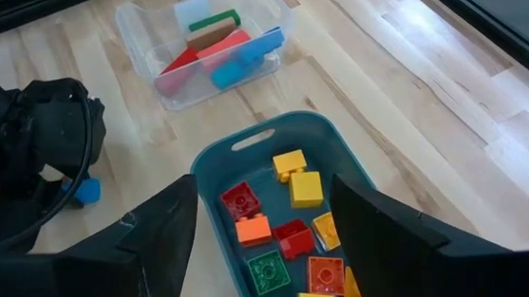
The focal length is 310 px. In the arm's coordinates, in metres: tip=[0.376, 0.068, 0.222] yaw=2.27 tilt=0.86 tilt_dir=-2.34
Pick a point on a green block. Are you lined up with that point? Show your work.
Green block: at (267, 267)
Spot straight below the gripper: (276, 261)
Error right in the picture ≈ -0.009 m
Error up in the picture ≈ -0.004 m
Picture right, in the arm's axes = (cos(yaw), sin(yaw)) = (cos(2.27), sin(2.27)) = (-0.644, 0.765)
Picture up, in the arm's axes = (-sin(yaw), cos(yaw)) = (-0.765, -0.644)
Move = error right × picture right + error up × picture up = -0.009 × (-0.644, 0.765) + (-0.004) × (-0.765, -0.644) = (0.009, -0.004) m
New position = tip + move = (0.376, 0.068) + (0.009, -0.004) = (0.385, 0.064) m
Distance to move = √(0.009² + (-0.004)²) = 0.010 m
Lined up (within 0.02 m)? 0.010 < 0.02, so yes
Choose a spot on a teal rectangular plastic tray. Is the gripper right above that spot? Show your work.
Teal rectangular plastic tray: at (227, 166)
Spot straight below the gripper: (276, 261)
Error right in the picture ≈ -0.046 m
Error up in the picture ≈ 0.091 m
Picture right, in the arm's axes = (cos(yaw), sin(yaw)) = (cos(2.27), sin(2.27)) = (-0.644, 0.765)
Picture up, in the arm's axes = (-sin(yaw), cos(yaw)) = (-0.765, -0.644)
Move = error right × picture right + error up × picture up = -0.046 × (-0.644, 0.765) + 0.091 × (-0.765, -0.644) = (-0.040, -0.094) m
New position = tip + move = (0.376, 0.068) + (-0.040, -0.094) = (0.336, -0.026) m
Distance to move = √((-0.040)² + (-0.094)²) = 0.102 m
Lined up (within 0.02 m)? 0.102 ≥ 0.02, so no
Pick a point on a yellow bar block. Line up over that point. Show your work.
Yellow bar block: at (324, 228)
Spot straight below the gripper: (276, 261)
Error right in the picture ≈ 0.048 m
Error up in the picture ≈ 0.031 m
Picture right, in the arm's axes = (cos(yaw), sin(yaw)) = (cos(2.27), sin(2.27)) = (-0.644, 0.765)
Picture up, in the arm's axes = (-sin(yaw), cos(yaw)) = (-0.765, -0.644)
Move = error right × picture right + error up × picture up = 0.048 × (-0.644, 0.765) + 0.031 × (-0.765, -0.644) = (-0.055, 0.017) m
New position = tip + move = (0.376, 0.068) + (-0.055, 0.017) = (0.321, 0.085) m
Distance to move = √((-0.055)² + 0.017²) = 0.058 m
Lined up before the move (within 0.02 m)? 0.058 ≥ 0.02, so no
